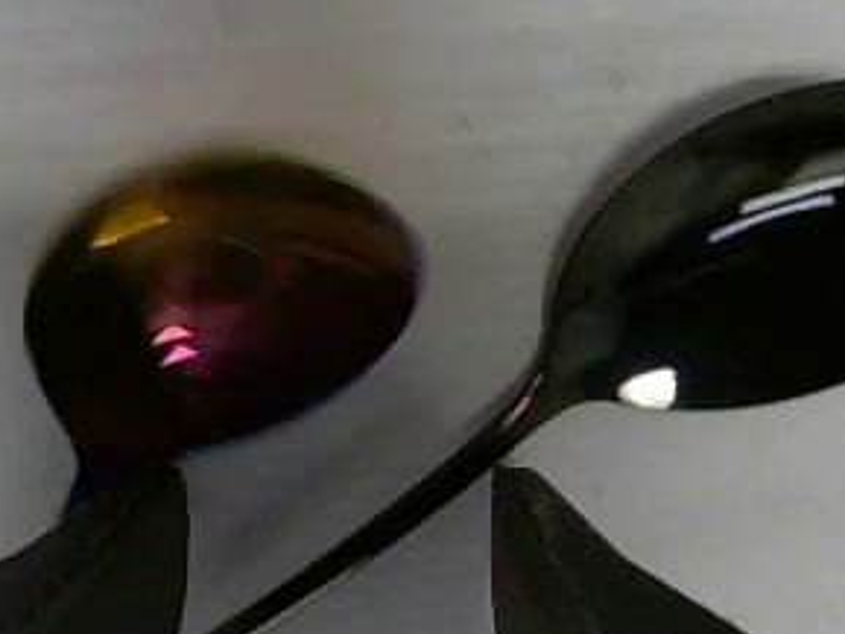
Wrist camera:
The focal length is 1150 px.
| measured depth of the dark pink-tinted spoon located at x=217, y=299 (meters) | 0.126 |
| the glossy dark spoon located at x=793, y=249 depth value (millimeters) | 129 |
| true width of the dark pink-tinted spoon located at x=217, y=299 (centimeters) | 4.4 |
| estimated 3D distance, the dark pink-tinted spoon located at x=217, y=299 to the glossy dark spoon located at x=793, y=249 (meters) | 0.065 |
